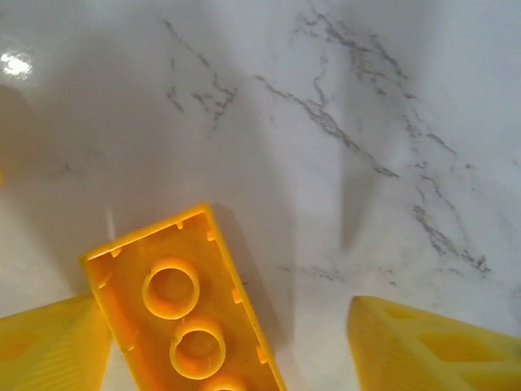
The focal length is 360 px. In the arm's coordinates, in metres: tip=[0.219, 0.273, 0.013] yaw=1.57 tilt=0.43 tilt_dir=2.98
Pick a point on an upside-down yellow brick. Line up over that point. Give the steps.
Upside-down yellow brick: at (188, 310)
Where the gripper would land: (231, 313)
Gap right in the image ≈ -0.010 m
Gap up in the image ≈ 0.003 m
Image right, in the arm's axes = (cos(yaw), sin(yaw)) = (cos(1.57), sin(1.57)) = (0.001, 1.000)
Image up, in the arm's axes = (-sin(yaw), cos(yaw)) = (-1.000, 0.001)
Move = gap right × image right + gap up × image up = -0.010 × (0.001, 1.000) + 0.003 × (-1.000, 0.001) = (-0.003, -0.010) m
New position = tip + move = (0.219, 0.273) + (-0.003, -0.010) = (0.216, 0.263) m
Length of the move = √((-0.003)² + (-0.010)²) = 0.010 m
Lined up already (within 0.02 m)? 0.010 < 0.02, so yes
